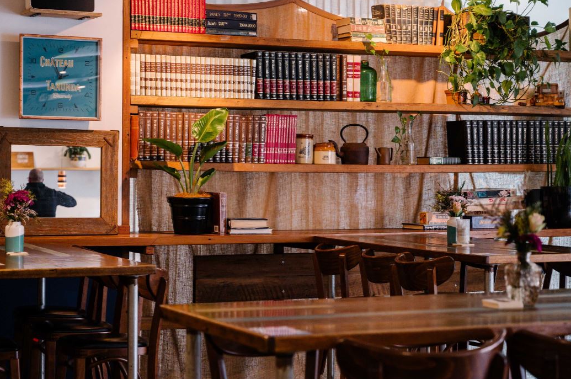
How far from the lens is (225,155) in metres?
5.08

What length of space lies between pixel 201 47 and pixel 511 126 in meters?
2.26

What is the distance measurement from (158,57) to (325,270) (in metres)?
1.80

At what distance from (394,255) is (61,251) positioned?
1646 millimetres

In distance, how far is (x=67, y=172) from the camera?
4853mm

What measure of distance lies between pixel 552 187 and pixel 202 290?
8.19 feet

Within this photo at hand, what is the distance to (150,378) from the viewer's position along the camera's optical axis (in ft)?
11.2

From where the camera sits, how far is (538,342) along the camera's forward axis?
212 cm

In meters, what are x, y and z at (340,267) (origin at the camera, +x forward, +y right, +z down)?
(4.10, 0.28, 0.40)

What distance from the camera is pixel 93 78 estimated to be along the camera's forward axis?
490 cm

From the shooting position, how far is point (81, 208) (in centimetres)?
486

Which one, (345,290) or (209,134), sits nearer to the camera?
(345,290)

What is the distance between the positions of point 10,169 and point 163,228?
1064mm

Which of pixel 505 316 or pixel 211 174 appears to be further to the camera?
pixel 211 174

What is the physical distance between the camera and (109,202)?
4.92m

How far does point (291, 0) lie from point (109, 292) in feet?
7.58

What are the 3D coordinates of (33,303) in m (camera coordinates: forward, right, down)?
(4.83, -1.54, 0.69)

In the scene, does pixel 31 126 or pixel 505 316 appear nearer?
pixel 505 316

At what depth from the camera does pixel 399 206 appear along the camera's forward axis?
581 centimetres

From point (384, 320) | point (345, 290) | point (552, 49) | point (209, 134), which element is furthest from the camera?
point (552, 49)

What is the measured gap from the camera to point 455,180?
590 centimetres

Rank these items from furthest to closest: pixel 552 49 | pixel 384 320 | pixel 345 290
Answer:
pixel 552 49
pixel 345 290
pixel 384 320

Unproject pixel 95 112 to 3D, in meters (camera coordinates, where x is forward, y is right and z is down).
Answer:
(4.88, -1.17, -0.47)
